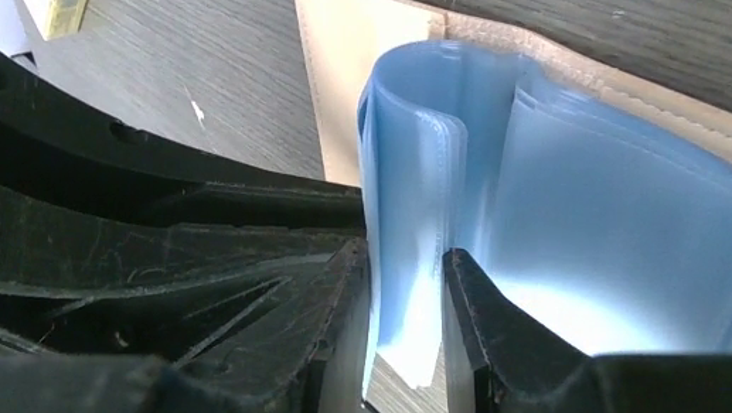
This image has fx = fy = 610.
What's the distance from my viewpoint to the spot at (729, 17)? Roughly is fine. Spell it out. Answer: Ninety-seven millimetres
Which lies at a shorter distance from the camera: the spot at (347, 224) or the spot at (140, 303)? Answer: The spot at (140, 303)
Is the spot at (70, 341) at less than 60 millimetres from the camera? Return a boolean. Answer: False
distance from camera to the spot at (130, 317)? Roughly is fine. Spell it out. Answer: One hundred sixty-one millimetres
From where this photo was taken, how far away is the spot at (687, 195)? Roughly is fine. Spell it out. Answer: One hundred six millimetres
what is distance of the spot at (601, 99) to the camera
Roughly is fine. Spell it out. Answer: One hundred twenty millimetres
